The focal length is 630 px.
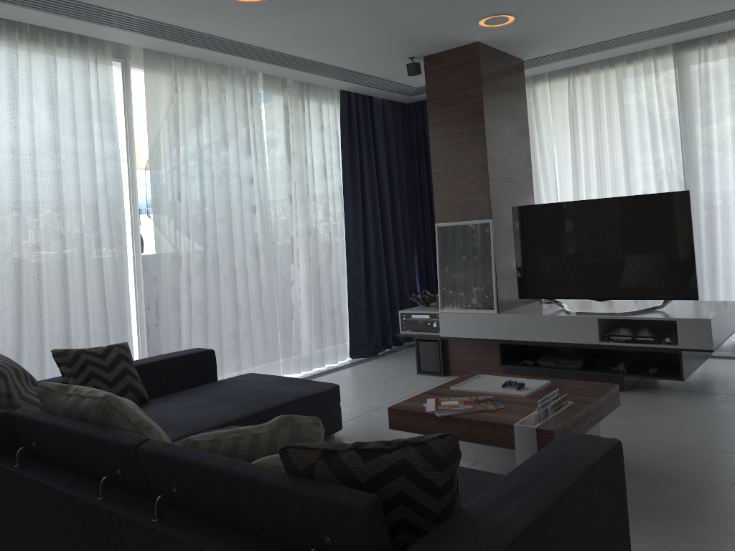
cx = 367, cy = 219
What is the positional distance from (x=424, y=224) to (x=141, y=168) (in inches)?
126

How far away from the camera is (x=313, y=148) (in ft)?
19.0

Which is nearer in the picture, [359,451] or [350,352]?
[359,451]

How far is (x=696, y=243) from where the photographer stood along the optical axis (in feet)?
17.2

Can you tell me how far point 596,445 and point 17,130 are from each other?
3.56 metres

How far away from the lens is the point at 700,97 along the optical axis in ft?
16.9

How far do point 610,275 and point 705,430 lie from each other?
1272 millimetres

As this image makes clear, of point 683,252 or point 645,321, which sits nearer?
point 683,252

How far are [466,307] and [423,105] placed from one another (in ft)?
8.81

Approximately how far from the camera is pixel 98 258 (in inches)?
162

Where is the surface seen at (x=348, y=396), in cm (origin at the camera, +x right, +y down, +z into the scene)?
(-14, 128, 457)

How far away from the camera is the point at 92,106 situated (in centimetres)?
421

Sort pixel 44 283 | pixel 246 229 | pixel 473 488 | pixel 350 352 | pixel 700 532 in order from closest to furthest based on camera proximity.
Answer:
pixel 473 488, pixel 700 532, pixel 44 283, pixel 246 229, pixel 350 352

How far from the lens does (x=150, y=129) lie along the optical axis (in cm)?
445

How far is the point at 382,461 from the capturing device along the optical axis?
4.56ft

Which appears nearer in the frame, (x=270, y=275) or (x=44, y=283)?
(x=44, y=283)

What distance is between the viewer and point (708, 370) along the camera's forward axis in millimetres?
4589

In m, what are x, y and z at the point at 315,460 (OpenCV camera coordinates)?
(-0.12, 0.54, 1.42)

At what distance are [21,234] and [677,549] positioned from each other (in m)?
3.63

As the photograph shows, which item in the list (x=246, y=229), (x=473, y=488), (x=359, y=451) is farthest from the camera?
(x=246, y=229)

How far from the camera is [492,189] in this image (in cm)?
479

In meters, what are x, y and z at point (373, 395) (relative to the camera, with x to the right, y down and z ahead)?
(0.04, 1.27, 4.54)

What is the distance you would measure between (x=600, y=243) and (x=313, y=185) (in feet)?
8.26
